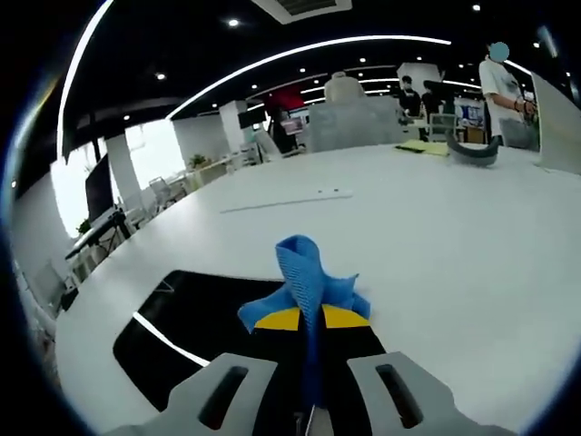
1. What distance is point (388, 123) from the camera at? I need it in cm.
roughly 79.9 centimeters
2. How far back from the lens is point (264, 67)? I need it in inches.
roughly 138.1 inches
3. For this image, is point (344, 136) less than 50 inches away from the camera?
yes
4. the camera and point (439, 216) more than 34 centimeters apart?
no
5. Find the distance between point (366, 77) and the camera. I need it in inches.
roughly 187.4 inches
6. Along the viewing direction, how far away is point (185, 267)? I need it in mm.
roughly 237 millimeters
